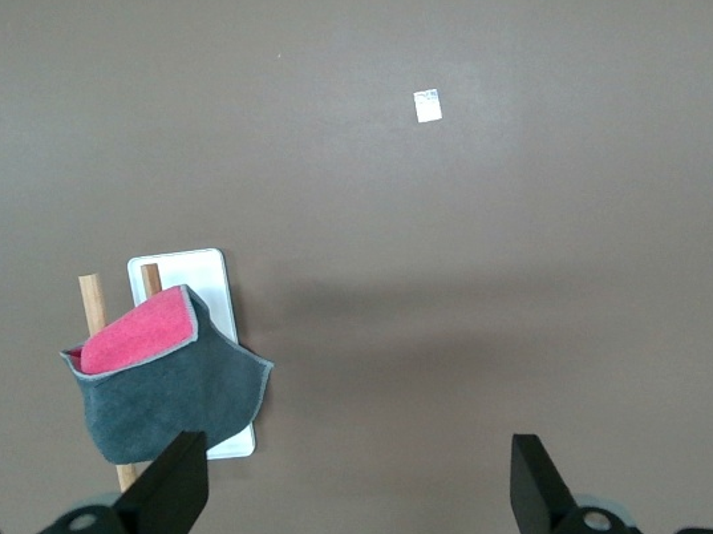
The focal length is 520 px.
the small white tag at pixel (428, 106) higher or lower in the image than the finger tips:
higher
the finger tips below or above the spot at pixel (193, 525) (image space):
above
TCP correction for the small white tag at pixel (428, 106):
right by 2 inches; up by 7 inches
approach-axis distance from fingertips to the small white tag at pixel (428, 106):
15 inches
